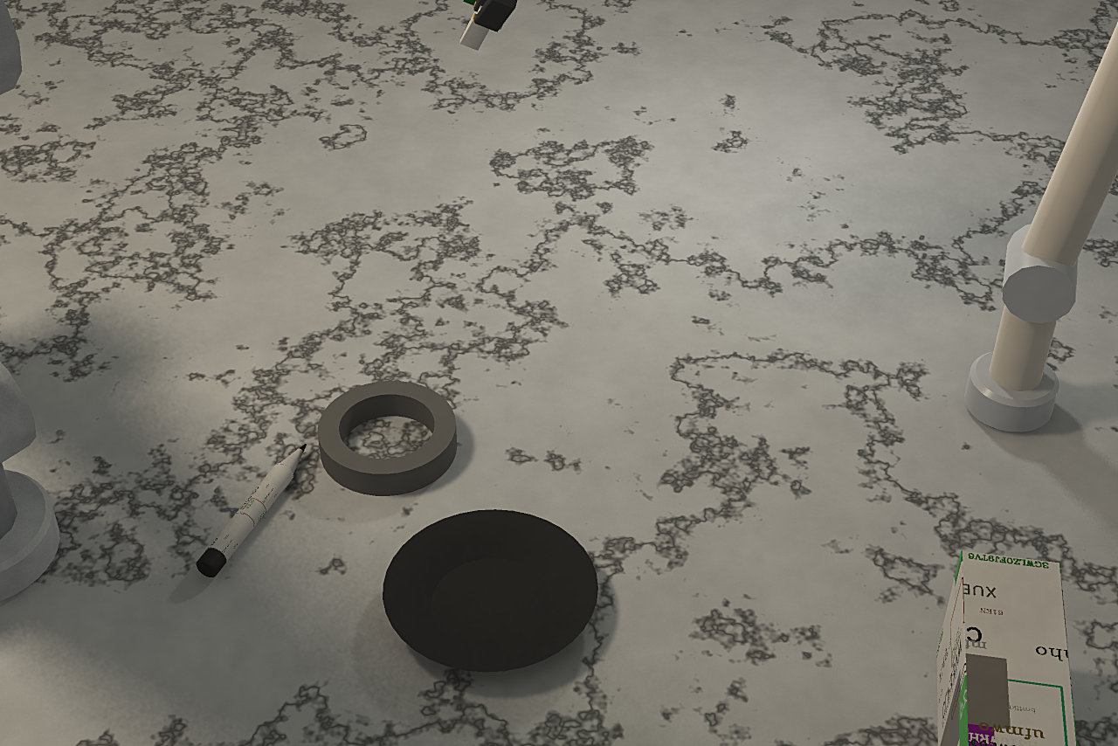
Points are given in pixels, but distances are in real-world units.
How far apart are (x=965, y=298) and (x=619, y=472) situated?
1.277 ft

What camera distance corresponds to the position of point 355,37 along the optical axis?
1.789 meters

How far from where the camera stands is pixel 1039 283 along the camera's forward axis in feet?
3.939

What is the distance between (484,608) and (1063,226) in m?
0.510

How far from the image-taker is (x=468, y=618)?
1139mm

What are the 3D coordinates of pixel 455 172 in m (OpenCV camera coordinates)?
(-0.103, -0.200, 1.582)

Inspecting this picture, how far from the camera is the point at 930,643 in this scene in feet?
3.700

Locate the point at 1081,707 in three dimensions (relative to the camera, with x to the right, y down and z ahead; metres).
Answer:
(0.357, 0.228, 1.086)

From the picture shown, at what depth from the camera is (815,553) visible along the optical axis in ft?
3.915

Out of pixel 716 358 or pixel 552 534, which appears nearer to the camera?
pixel 552 534

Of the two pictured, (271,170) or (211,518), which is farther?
(271,170)

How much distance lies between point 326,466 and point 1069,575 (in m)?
0.572

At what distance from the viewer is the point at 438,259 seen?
1473 mm

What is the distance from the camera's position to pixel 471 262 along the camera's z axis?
1469mm

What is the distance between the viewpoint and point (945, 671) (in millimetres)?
1065

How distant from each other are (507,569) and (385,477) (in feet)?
0.412

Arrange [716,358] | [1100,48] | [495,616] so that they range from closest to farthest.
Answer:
[495,616] < [716,358] < [1100,48]
